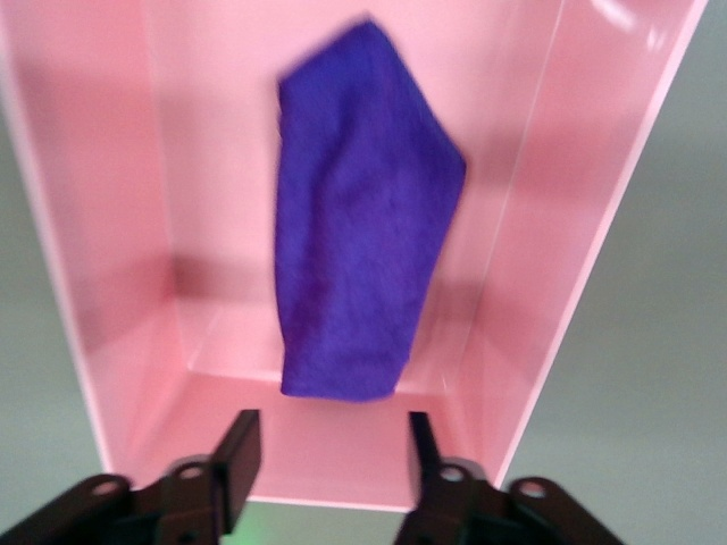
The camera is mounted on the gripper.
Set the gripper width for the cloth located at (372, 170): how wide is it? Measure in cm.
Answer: ~10.9 centimeters
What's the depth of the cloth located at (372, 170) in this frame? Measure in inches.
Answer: ~10.2 inches
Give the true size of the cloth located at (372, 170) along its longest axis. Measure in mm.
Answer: ~240 millimeters
